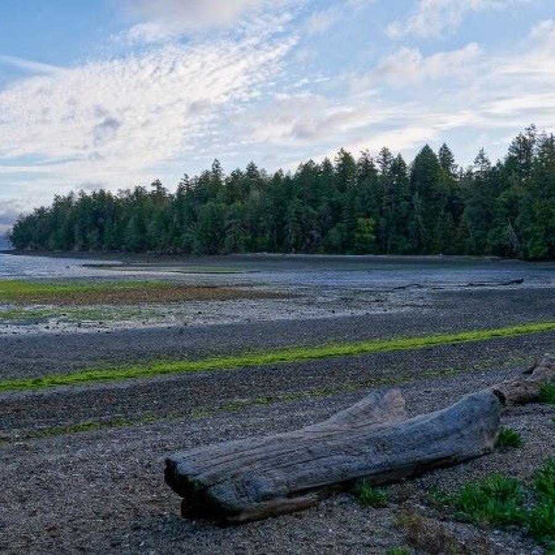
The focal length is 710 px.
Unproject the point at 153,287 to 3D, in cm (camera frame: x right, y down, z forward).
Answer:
(-992, 81, 5631)

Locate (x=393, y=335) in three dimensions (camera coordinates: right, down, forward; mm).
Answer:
(4773, 2393, 28953)

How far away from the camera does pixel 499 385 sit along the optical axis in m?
12.8

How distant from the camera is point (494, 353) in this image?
2230 centimetres

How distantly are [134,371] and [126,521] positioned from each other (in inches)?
507

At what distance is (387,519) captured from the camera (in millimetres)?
7434

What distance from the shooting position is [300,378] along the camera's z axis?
18.4 meters

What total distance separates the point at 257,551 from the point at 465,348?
1821 centimetres

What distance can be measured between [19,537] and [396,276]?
68.7 m

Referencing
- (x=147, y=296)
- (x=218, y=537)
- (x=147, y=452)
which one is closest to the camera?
(x=218, y=537)

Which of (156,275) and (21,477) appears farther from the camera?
(156,275)

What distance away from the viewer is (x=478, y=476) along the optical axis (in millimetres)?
8609

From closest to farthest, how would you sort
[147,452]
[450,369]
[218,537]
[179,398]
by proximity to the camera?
1. [218,537]
2. [147,452]
3. [179,398]
4. [450,369]

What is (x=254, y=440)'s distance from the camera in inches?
318

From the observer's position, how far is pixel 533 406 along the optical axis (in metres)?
12.3

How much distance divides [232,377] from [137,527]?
37.1 ft

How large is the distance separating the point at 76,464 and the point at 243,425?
326 cm

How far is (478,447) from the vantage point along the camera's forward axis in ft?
30.0

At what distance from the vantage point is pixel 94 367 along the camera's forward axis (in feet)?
72.4

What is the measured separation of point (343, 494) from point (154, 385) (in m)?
10.7

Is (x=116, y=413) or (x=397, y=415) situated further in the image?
(x=116, y=413)

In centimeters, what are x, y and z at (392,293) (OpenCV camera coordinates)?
(857, 117, 5256)
